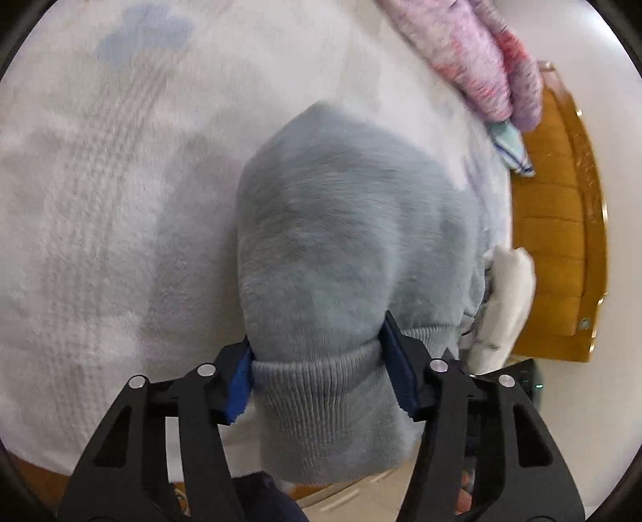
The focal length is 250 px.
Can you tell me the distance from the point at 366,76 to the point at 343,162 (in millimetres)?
251

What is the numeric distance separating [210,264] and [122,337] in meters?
0.080

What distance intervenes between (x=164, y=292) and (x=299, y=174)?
10.8 cm

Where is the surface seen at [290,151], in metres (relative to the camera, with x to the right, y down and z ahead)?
(-0.014, -0.050, 0.106)

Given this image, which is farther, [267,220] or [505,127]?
[505,127]

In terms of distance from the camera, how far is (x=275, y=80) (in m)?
0.173

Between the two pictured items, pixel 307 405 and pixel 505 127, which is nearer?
pixel 307 405

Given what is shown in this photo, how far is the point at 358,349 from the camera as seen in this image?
0.321 feet

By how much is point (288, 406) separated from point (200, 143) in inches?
6.55

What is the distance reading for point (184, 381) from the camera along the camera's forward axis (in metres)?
0.066

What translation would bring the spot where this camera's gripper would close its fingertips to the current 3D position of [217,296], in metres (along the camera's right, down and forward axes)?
(-0.068, -0.010, 0.022)

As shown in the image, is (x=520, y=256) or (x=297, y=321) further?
(x=520, y=256)

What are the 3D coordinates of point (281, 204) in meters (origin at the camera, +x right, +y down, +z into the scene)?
(-0.017, -0.023, 0.101)

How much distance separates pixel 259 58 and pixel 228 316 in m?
0.217

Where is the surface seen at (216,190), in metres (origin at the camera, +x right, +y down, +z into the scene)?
(-0.071, -0.047, 0.154)

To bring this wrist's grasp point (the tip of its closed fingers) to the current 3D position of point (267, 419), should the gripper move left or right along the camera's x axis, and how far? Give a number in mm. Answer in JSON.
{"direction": "left", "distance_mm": 24}

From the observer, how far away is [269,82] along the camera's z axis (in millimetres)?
170

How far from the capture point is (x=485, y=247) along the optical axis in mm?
604

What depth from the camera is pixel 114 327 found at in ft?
0.362

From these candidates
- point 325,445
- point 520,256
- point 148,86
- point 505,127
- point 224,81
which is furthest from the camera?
point 505,127

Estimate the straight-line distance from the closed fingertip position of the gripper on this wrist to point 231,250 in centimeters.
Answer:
7.8

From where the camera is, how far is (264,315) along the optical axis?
9.3 centimetres

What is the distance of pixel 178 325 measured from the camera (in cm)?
13.5

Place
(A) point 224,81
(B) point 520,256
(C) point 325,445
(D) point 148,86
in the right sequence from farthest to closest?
(B) point 520,256
(A) point 224,81
(D) point 148,86
(C) point 325,445

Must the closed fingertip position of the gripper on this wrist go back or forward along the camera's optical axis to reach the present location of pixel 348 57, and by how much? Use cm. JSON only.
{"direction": "forward", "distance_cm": 10.0}

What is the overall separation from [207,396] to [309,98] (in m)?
0.240

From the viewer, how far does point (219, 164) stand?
0.504 ft
